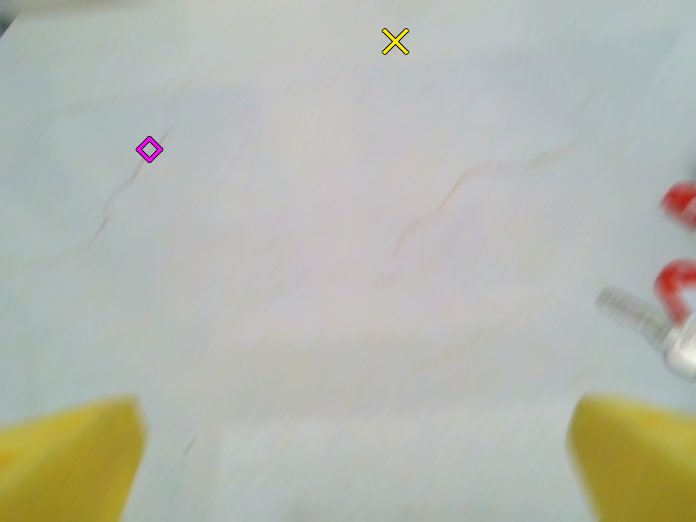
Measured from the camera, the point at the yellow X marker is 34.6 centimetres away.
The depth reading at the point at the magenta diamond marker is 29.7 centimetres.
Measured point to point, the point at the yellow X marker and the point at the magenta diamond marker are 20.9 centimetres apart.
